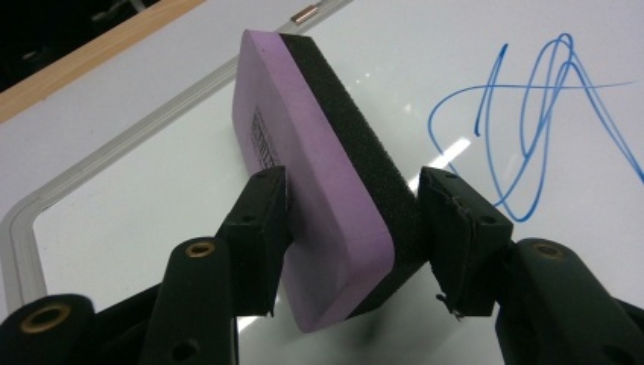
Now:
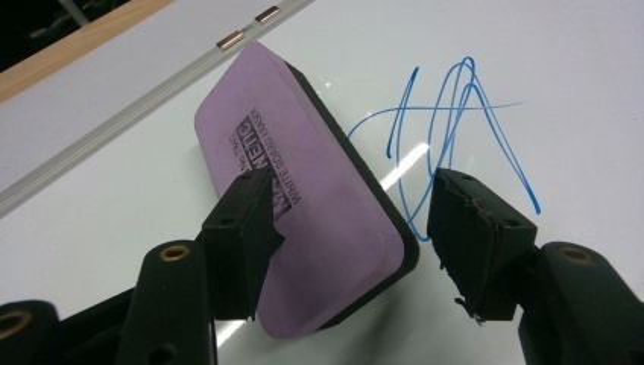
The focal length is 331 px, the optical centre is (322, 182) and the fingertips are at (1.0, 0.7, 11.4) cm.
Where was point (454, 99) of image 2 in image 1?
[550, 78]
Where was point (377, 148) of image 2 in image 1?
[463, 127]
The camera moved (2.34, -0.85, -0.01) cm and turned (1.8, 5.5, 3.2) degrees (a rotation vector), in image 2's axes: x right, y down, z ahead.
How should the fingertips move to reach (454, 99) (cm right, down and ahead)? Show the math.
Match in image 1: (550, 78)
Lens distortion: small
Without the rotation = (550, 78) rotated by (-1.8, -5.5, -3.2) degrees = (499, 84)
Shift in x = 499 - 454 = 45 px
Pixels from centre = 499 - 322 = 177 px
Depth = (focal length * move right - pixels from centre * move ahead) / shift = (331 * 2.34 - 177 * (-0.01)) / 45 = (774.54 - (-1.77)) / 45 = 776.31 / 45 = 17.3 cm
Right of the camera = (x - centre x) * depth / focal length = (454 - 322) * 17.3 / 331 = 6.9 cm
Down from the camera = (y - centre y) * depth / focal length = (99 - 182) * 17.3 / 331 = -4.3 cm
Offset = (right, down, depth) - fingertips = (6.9, -4.3, 17.3) - (1.0, 0.7, 11.4) = (5.9, -5.0, 5.9) cm
Between the fingers? no
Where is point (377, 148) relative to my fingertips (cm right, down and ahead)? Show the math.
Match in image 1: (463, 127)
Lens distortion: small
Without the rotation = (463, 127) rotated by (-1.8, -5.5, -3.2) degrees = (423, 133)
Shift in x = 423 - 377 = 46 px
Pixels from centre = 423 - 322 = 101 px
Depth = (focal length * move right - pixels from centre * move ahead) / shift = (331 * 2.34 - 101 * (-0.01)) / 46 = (774.54 - (-1.01)) / 46 = 775.55 / 46 = 16.9 cm
Right of the camera = (x - centre x) * depth / focal length = (377 - 322) * 16.9 / 331 = 2.8 cm
Down from the camera = (y - centre y) * depth / focal length = (148 - 182) * 16.9 / 331 = -1.7 cm
Offset = (right, down, depth) - fingertips = (2.8, -1.7, 16.9) - (1.0, 0.7, 11.4) = (1.8, -2.4, 5.5) cm
Between the fingers? no
